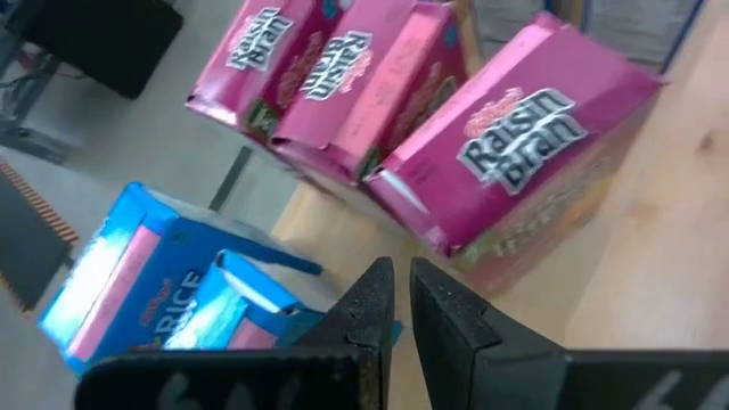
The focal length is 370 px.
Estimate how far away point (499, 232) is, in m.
0.11
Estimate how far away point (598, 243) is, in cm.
19.4
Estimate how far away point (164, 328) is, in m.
0.16
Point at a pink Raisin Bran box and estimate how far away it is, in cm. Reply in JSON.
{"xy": [494, 180], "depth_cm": 9.9}
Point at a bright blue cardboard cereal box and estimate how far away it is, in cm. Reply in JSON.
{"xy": [115, 311], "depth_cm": 14.1}
